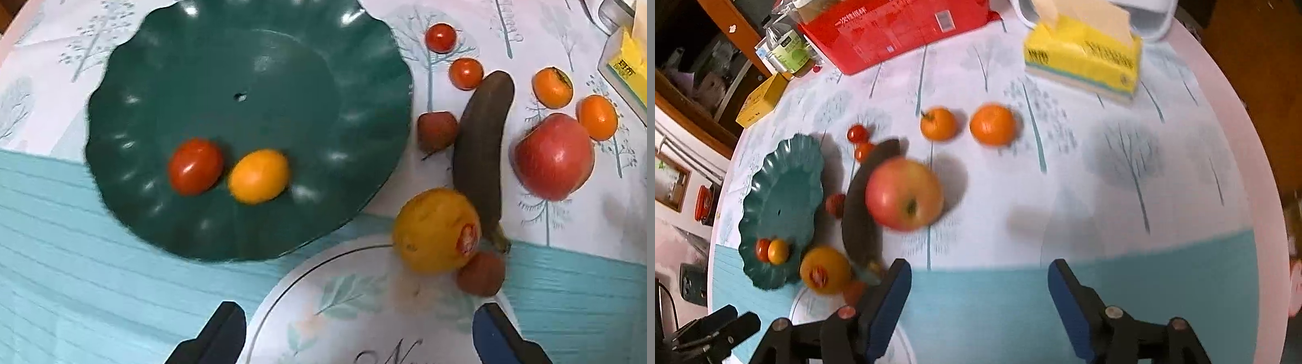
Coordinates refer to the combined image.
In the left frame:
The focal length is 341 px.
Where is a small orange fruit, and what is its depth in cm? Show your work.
Position in the image: (258, 176)
Edge pixels: (251, 152), (267, 202)
Span in the image = sqrt((267 - 251)**2 + (202 - 152)**2) = 52 px
Physical span ~ 3.0 cm
Distance = focal length * physical span / span in the image = 341 * 3.0 / 52 = 19.7 cm
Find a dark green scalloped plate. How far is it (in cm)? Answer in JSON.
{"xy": [252, 30], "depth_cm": 23.9}
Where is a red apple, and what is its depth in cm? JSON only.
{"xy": [554, 156], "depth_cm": 20.0}
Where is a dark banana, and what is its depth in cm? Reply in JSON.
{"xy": [481, 141], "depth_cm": 21.9}
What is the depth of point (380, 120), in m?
0.225
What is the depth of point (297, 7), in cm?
24.0
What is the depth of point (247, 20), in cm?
23.8
